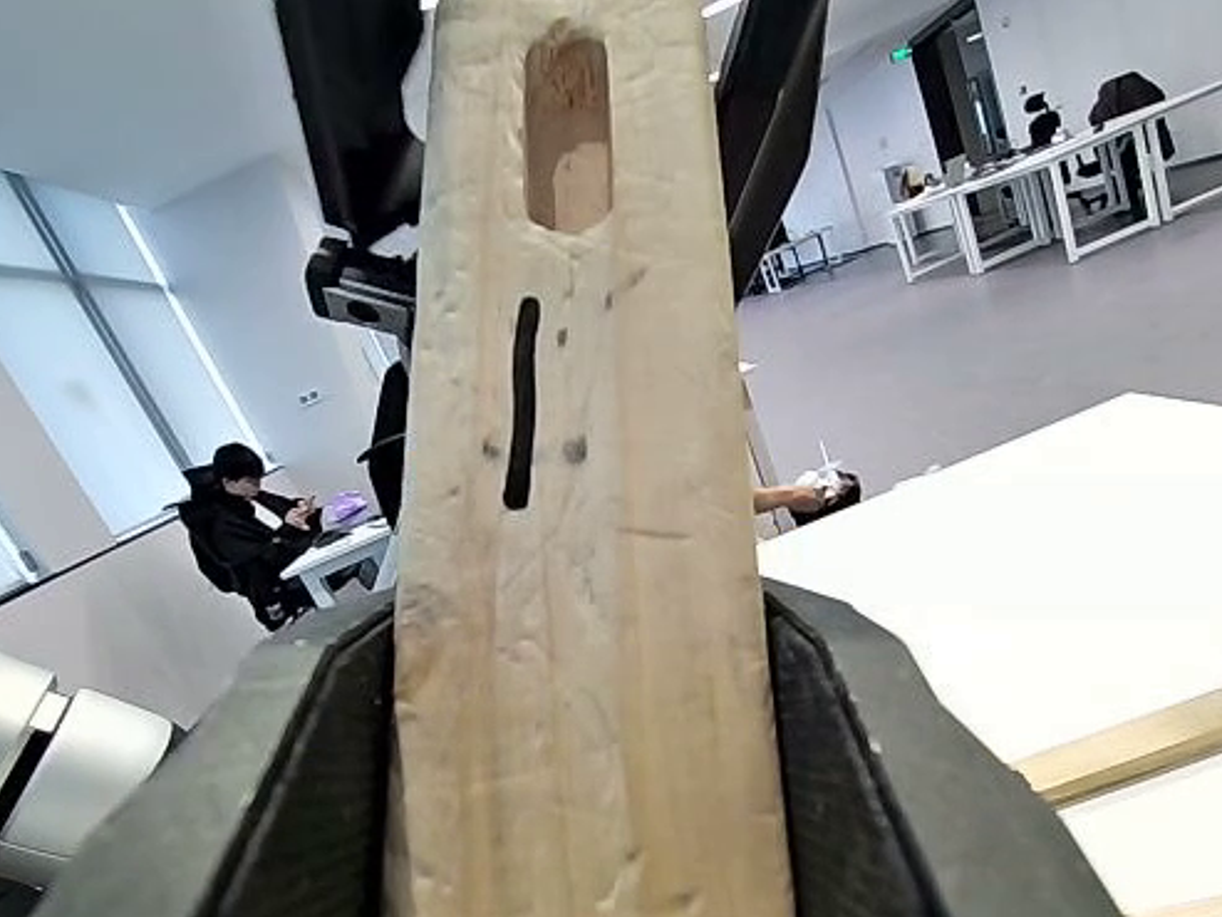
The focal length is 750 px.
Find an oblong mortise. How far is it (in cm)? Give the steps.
Position in the image: (566, 97)
Edges: (526, 127), (608, 127)
Apparent span = 608 - 526 = 82 px
Actual span ≈ 1.0 cm
Distance from the camera = focal length * actual span / apparent span = 750 * 1.0 / 82 = 9.1 cm
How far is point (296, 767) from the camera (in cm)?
6.1
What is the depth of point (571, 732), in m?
0.075
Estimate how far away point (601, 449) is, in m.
0.080
